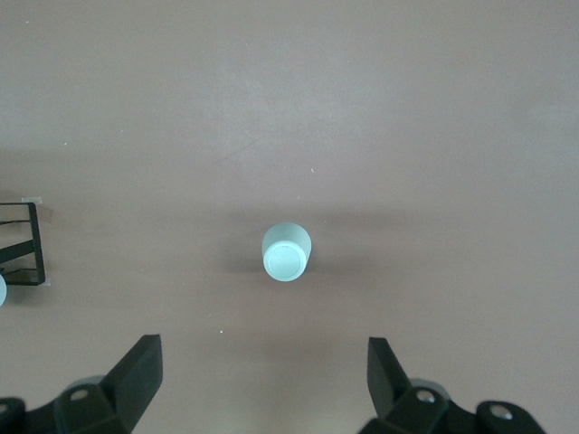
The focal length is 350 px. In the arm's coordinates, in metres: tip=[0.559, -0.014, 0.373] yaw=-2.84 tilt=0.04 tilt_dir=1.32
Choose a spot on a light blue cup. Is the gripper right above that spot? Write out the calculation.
Light blue cup: pixel (286, 246)
Where the gripper would land: (287, 220)
Offset right in the picture ≈ 0.000 m
Offset up in the picture ≈ -0.021 m
Picture right, in the arm's axes = (cos(yaw), sin(yaw)) = (cos(-2.84), sin(-2.84)) = (-0.955, -0.297)
Picture up, in the arm's axes = (-sin(yaw), cos(yaw)) = (0.297, -0.955)
Move = offset right × picture right + offset up × picture up = 0.000 × (-0.955, -0.297) + (-0.021) × (0.297, -0.955) = (-0.006, 0.020) m
Goal = tip + move = (0.559, -0.014) + (-0.006, 0.020) = (0.553, 0.006) m
Distance to move = √((-0.006)² + 0.020²) = 0.021 m
Lined up (within 0.02 m)? 0.021 ≥ 0.02, so no
